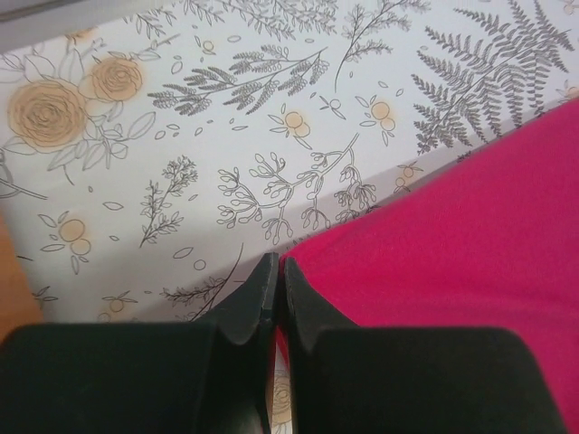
Query: Checking: how far is point (188, 120) from point (428, 118)? Answer in inches.
Result: 6.0
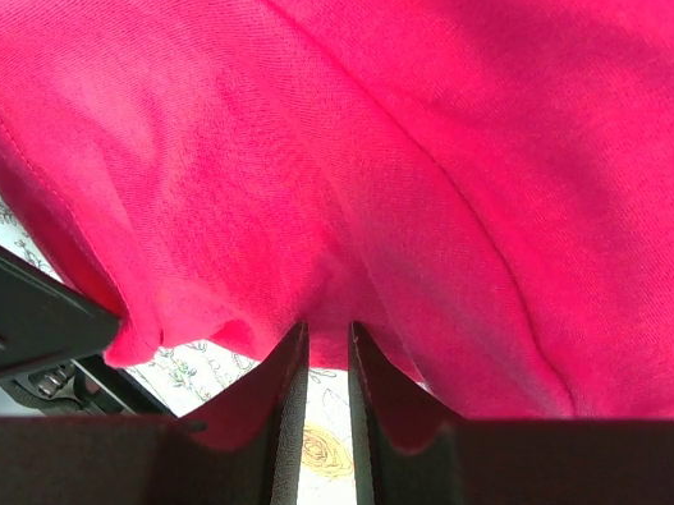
Query: Checking: how far is point (478, 115) from point (261, 139)? Answer in inches.
Result: 2.0
